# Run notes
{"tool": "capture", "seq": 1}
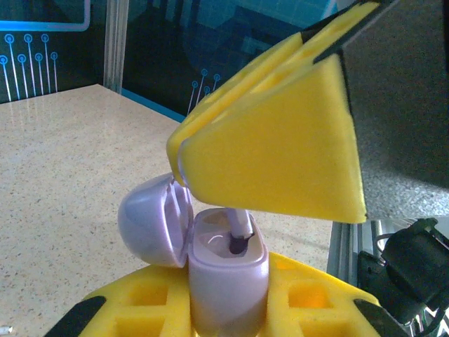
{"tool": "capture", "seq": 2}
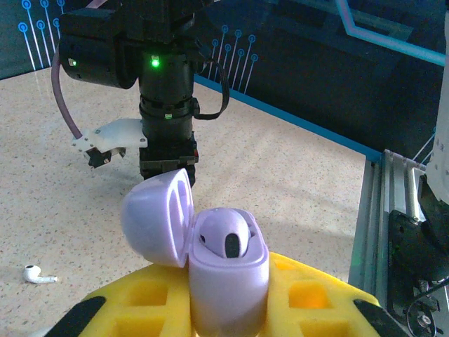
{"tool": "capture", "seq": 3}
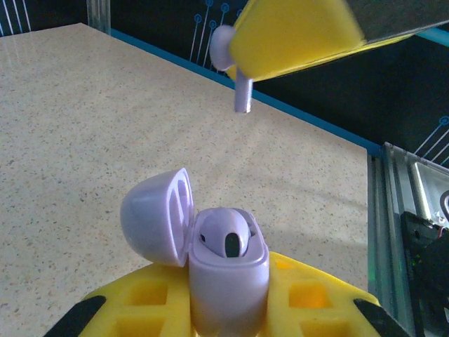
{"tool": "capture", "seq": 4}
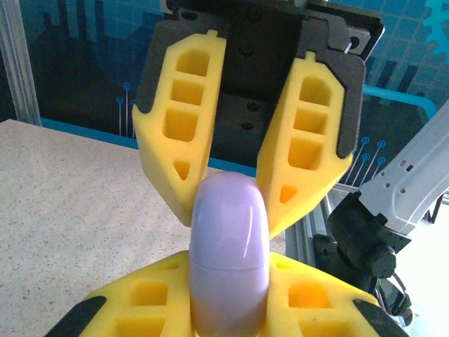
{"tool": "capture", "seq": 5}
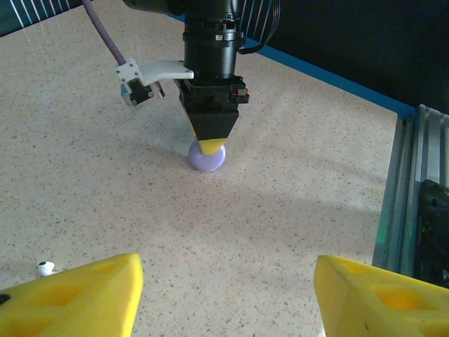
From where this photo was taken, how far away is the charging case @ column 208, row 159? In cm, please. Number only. 36.4
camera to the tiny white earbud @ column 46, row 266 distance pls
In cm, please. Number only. 26.5
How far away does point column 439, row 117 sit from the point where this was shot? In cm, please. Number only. 53.7
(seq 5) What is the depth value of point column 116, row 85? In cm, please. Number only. 45.9
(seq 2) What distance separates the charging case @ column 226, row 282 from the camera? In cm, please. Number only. 5.9
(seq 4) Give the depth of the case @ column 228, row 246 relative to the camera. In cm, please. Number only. 6.0
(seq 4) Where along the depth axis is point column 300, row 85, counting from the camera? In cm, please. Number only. 9.4
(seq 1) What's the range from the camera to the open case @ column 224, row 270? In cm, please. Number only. 5.9
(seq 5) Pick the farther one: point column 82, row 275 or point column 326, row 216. point column 326, row 216
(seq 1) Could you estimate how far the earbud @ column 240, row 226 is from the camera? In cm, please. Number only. 7.0
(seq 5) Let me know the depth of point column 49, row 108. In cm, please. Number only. 40.7
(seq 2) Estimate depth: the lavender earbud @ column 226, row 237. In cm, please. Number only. 6.3
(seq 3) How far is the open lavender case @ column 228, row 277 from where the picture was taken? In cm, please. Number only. 5.9
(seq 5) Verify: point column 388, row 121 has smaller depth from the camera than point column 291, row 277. no
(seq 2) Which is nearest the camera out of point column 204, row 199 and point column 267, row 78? point column 204, row 199
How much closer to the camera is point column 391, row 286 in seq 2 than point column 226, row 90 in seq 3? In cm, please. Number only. 21.9
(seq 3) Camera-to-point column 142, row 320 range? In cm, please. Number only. 5.6
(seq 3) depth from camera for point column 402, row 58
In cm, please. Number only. 48.8
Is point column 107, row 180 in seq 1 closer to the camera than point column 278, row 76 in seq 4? no
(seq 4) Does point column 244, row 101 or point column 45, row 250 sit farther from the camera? point column 45, row 250
